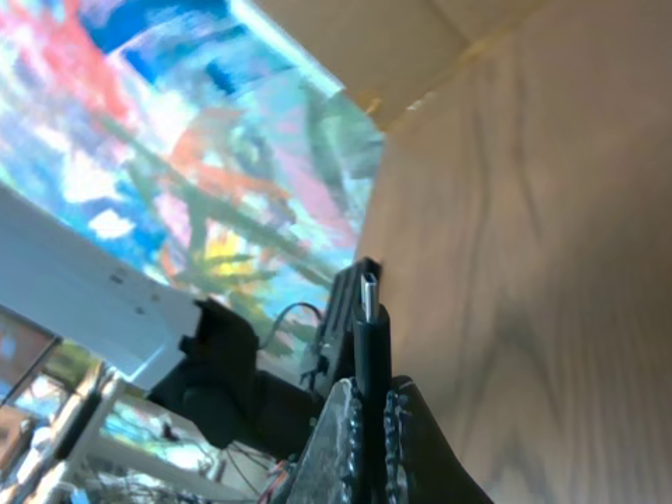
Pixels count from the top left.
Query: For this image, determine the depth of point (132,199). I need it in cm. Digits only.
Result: 118.1
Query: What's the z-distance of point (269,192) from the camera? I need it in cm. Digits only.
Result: 104.2
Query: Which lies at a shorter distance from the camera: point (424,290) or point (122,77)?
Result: point (424,290)
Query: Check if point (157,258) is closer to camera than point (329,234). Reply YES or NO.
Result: NO.
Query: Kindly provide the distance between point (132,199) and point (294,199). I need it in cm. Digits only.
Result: 44.7
